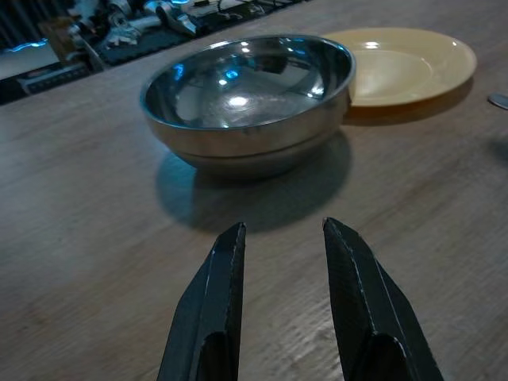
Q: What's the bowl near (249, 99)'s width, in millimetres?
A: The bowl near (249, 99) measures 133 mm across.
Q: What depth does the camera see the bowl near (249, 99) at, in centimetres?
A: From the viewpoint of this photo, the bowl near (249, 99) is 28.1 cm away.
